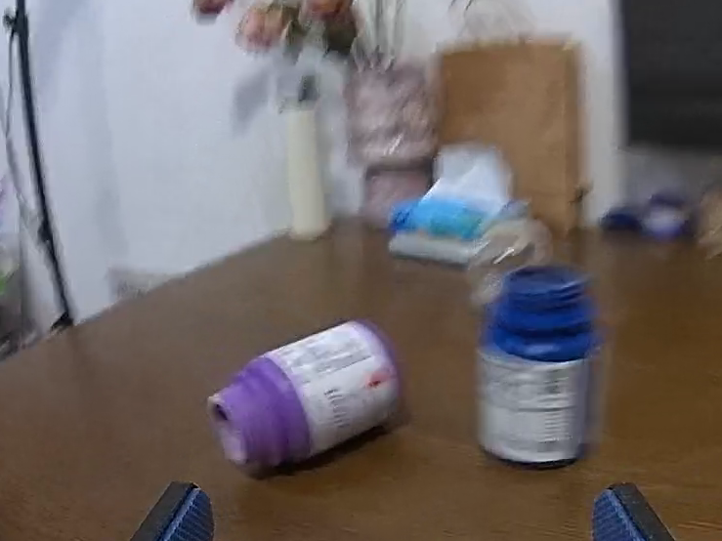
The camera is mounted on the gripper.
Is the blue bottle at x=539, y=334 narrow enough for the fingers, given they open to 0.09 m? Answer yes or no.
yes
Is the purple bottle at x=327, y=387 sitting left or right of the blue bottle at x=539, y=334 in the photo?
left
